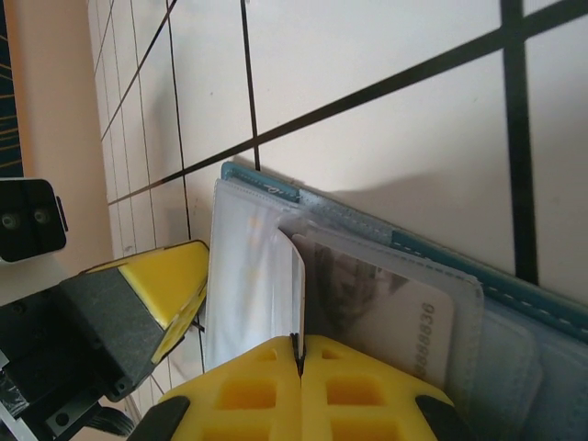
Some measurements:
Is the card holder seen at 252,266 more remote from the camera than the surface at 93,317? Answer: No.
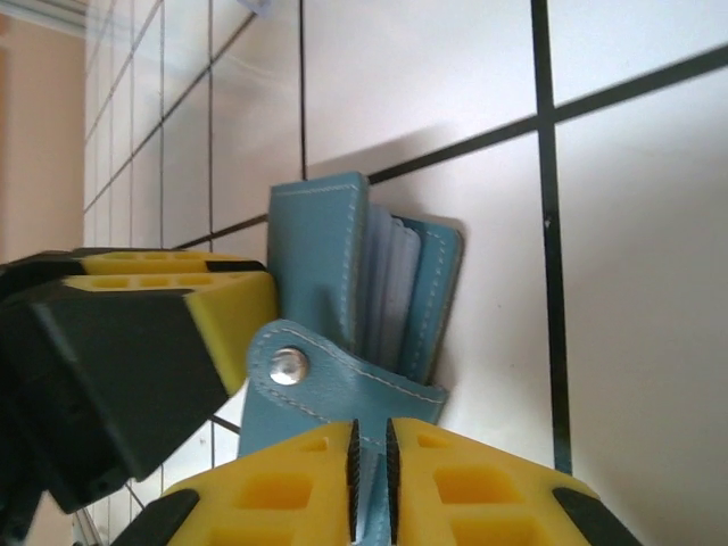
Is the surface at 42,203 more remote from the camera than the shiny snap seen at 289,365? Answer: Yes.
